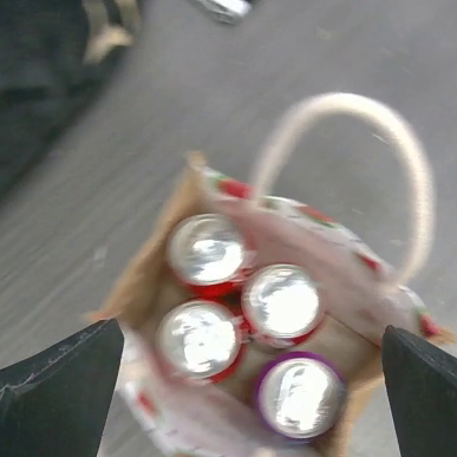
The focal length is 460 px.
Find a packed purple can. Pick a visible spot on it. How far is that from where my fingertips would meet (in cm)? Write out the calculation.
Where the fingertips would meet: pixel (250, 332), depth: about 14.9 cm
Packed purple can: pixel (300, 396), depth: about 31.9 cm
Forward = object depth - fingertip depth = 31.9 - 14.9 = 17.0 cm
Right of the fingertips: about 3.2 cm
Down from the fingertips: about 6.3 cm
Total distance = sqrt(forward^2 + right^2 + down^2) = sqrt(17.0^2 + 3.2^2 + 6.3^2) = 18.4 cm
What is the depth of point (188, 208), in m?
0.341
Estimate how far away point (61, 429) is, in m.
0.105
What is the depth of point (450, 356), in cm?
11.4
